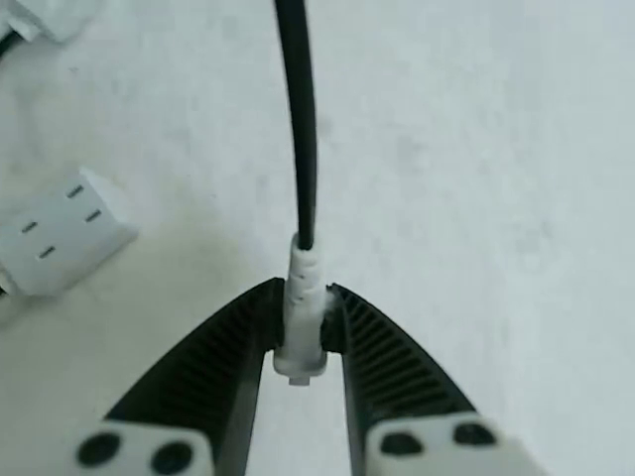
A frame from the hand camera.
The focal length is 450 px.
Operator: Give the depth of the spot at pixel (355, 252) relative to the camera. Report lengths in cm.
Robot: Somewhere near 19.8 cm.
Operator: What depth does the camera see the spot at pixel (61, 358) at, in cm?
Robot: The camera is 18.7 cm from the spot at pixel (61, 358).
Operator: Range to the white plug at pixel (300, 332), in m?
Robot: The depth is 0.124 m.
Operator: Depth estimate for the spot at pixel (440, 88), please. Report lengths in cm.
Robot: Roughly 21.3 cm from the viewpoint.
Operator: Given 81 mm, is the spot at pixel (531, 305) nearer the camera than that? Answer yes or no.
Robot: no
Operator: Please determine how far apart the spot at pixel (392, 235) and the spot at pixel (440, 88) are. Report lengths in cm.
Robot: Estimated: 7.5 cm.
